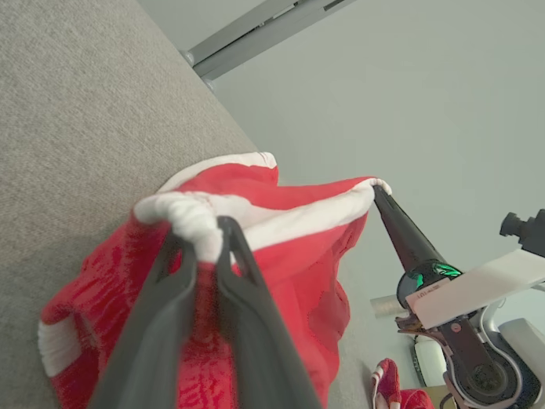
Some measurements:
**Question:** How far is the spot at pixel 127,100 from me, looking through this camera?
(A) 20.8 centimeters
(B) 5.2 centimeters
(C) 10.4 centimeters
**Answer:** A

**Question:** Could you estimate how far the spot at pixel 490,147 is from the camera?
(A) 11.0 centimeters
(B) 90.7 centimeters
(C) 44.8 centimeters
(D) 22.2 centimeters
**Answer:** B

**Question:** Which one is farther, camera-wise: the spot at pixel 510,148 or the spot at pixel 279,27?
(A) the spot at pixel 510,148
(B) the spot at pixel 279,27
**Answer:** A

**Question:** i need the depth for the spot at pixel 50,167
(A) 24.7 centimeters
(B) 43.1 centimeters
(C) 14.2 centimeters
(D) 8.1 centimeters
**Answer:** C

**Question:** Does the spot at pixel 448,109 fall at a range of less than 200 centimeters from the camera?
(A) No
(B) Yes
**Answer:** B

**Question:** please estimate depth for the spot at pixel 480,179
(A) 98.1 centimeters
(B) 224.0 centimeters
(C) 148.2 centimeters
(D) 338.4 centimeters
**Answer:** A

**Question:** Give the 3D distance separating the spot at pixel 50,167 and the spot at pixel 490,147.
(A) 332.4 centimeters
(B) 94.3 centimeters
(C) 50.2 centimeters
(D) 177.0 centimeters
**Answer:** B

